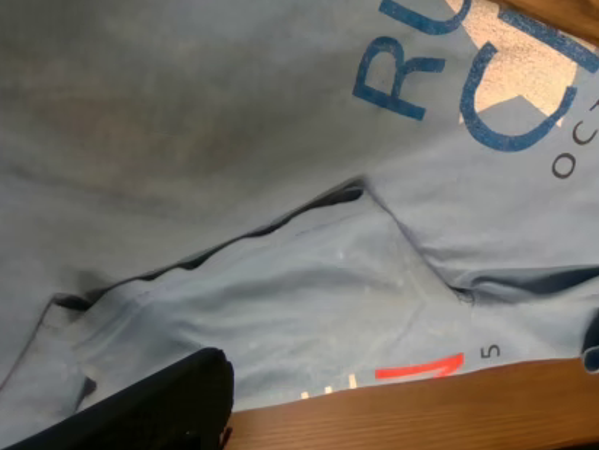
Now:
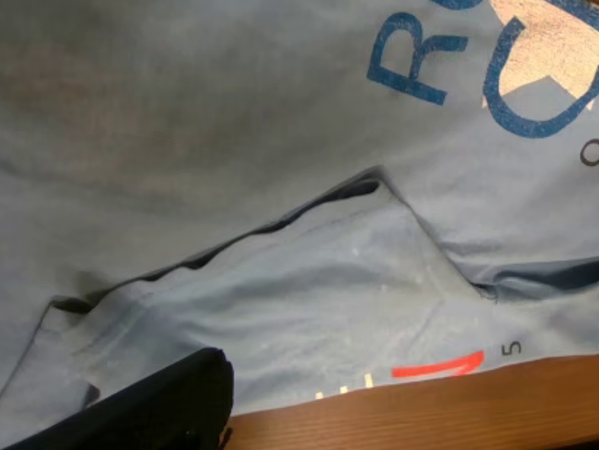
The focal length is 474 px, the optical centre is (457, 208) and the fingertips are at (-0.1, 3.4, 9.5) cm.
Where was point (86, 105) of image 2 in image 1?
[95, 116]
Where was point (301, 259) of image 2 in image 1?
[289, 262]
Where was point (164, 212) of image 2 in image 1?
[162, 215]
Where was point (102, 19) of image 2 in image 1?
[111, 38]
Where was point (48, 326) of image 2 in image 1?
[49, 322]
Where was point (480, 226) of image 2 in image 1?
[458, 233]
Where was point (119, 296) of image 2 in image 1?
[117, 294]
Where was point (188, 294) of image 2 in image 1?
[182, 294]
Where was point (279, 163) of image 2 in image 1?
[271, 172]
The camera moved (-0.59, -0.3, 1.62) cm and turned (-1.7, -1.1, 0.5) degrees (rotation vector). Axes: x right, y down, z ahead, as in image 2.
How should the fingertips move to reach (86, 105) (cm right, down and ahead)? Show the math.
In image 1: (95, 116)
Lens distortion: small
With the camera's turn undone = (95, 116) rotated by (1.7, 1.1, -0.5) degrees = (106, 106)
Disparity in x = 106 - 86 = 20 px
Pixels from centre = 106 - 457 = -351 px
Depth = (focal length × move right - pixels from centre × move ahead) / disparity = (474 × (-0.59) - (-351) × 1.62) / 20 = (-279.66 - (-568.62)) / 20 = 288.96 / 20 = 14.4 cm
Right of the camera = (x - centre x) × depth / focal length = (86 - 457) × 14.4 / 474 = -11.3 cm
Down from the camera = (y - centre y) × depth / focal length = (105 - 208) × 14.4 / 474 = -3.1 cm
Offset = (right, down, depth) - fingertips = (-11.3, -3.1, 14.4) - (-0.1, 3.4, 9.5) = (-11.2, -6.5, 4.9) cm
Would closing now pinch that exact spot? no
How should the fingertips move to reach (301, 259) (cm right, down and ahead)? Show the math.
In image 1: (289, 262)
Lens distortion: small
With the camera's turn undone = (289, 262) rotated by (1.7, 1.1, -0.5) degrees = (300, 249)
Disparity in y = 249 - 259 = -10 px
Pixels from centre = 249 - 208 = 41 px
Depth = (focal length × move down - pixels from centre × move ahead) / disparity = (474 × (-0.3) - 41 × 1.62) / (-10) = (-142.2 - 66.42) / (-10) = -208.62 / (-10) = 20.9 cm
Right of the camera = (x - centre x) × depth / focal length = (301 - 457) × 20.9 / 474 = -6.9 cm
Down from the camera = (y - centre y) × depth / focal length = (259 - 208) × 20.9 / 474 = 2.2 cm
Offset = (right, down, depth) - fingertips = (-6.9, 2.2, 20.9) - (-0.1, 3.4, 9.5) = (-6.8, -1.2, 11.4) cm
Would closing now pinch that exact spot? no
